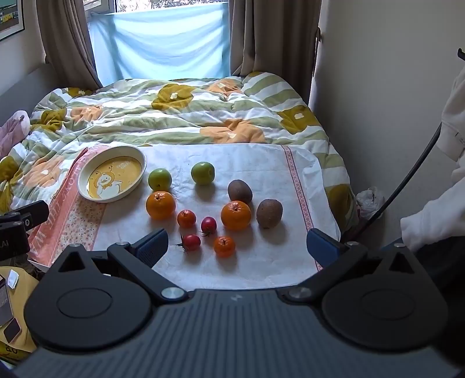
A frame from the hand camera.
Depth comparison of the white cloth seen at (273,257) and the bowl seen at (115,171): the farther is the bowl.
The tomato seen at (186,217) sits 40.4 centimeters from the camera.
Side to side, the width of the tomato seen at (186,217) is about 3.7 centimeters.
